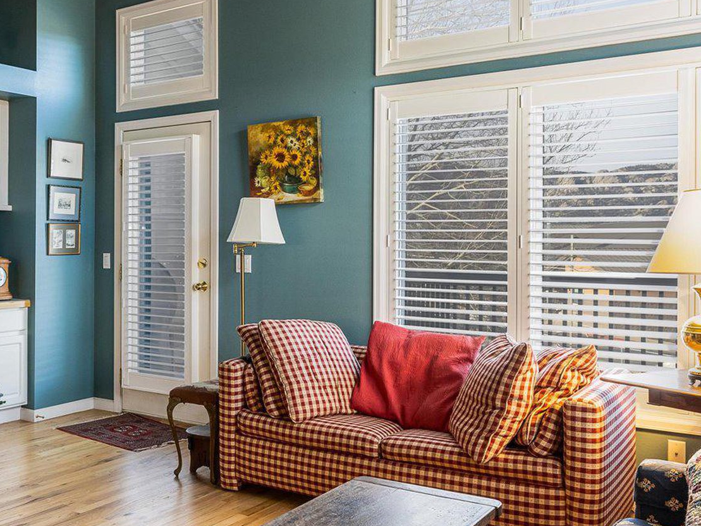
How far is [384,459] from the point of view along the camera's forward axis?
3.50m

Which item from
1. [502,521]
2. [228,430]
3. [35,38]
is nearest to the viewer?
[502,521]

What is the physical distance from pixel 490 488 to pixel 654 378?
2.46 ft

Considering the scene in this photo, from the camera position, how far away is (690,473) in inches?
92.8

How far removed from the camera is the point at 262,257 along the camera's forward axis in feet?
16.3

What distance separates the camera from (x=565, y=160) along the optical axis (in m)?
4.14

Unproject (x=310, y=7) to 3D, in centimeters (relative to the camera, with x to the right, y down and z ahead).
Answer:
(-27, -155, 481)

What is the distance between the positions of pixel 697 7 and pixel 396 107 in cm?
148

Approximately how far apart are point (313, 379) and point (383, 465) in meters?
0.59

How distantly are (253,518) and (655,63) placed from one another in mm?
2767

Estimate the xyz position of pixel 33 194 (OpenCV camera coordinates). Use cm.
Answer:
(-216, -47, 508)

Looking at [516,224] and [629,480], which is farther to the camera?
[516,224]

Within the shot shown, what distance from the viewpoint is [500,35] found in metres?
4.28

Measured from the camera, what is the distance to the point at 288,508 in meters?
3.68

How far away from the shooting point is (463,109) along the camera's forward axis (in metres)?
4.36

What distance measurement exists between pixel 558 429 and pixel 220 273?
8.44 feet

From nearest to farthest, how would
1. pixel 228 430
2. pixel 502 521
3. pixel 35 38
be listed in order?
pixel 502 521
pixel 228 430
pixel 35 38

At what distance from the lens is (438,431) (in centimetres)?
369

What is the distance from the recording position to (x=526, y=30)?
13.8 ft

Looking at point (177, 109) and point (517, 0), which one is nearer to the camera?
point (517, 0)

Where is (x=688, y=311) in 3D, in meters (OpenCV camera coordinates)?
(1.47, 0.22, 3.87)

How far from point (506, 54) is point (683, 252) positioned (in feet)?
5.29

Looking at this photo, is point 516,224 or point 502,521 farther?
point 516,224
